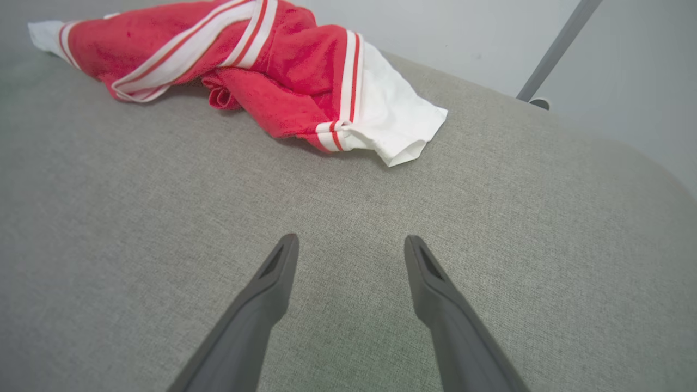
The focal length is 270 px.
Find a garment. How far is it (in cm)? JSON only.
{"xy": [261, 60], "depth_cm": 22.1}
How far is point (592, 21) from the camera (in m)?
0.435
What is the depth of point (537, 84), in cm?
52.7
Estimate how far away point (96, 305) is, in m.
0.168
